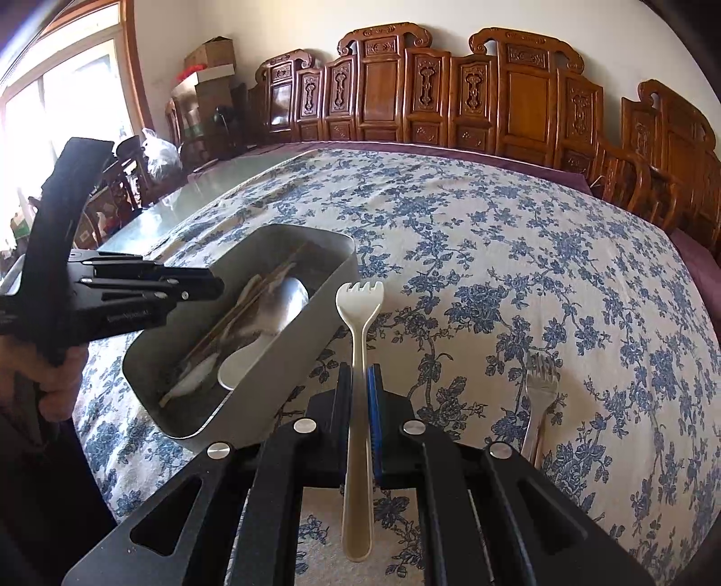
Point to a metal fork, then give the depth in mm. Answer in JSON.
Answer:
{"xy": [539, 396], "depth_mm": 151}

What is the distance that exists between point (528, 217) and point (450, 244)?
166mm

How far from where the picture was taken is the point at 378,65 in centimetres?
100.1

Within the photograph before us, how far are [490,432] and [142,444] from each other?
27.4cm

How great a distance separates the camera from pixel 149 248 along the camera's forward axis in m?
0.421

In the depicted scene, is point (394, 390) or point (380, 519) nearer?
point (380, 519)

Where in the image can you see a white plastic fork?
[358,360]

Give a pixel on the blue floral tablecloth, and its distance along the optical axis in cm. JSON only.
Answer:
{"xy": [519, 252], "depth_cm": 28.3}

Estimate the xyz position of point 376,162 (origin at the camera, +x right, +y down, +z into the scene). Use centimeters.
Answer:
(3.8, -31.0, 55.2)

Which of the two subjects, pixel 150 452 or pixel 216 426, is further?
pixel 150 452

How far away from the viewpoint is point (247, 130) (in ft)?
5.279

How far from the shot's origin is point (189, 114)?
1.331 m

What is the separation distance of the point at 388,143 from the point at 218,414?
1.336 meters

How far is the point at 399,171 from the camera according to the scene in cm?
50.3

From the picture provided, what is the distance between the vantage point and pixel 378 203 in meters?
0.401

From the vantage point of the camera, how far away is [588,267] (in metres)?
0.256

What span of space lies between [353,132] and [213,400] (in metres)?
1.464

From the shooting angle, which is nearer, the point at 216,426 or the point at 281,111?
the point at 216,426

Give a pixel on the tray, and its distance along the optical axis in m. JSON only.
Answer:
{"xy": [289, 360], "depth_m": 0.179}

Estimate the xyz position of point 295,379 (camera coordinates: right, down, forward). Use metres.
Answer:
(-0.046, 0.054, 0.194)

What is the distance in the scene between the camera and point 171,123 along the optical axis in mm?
1357
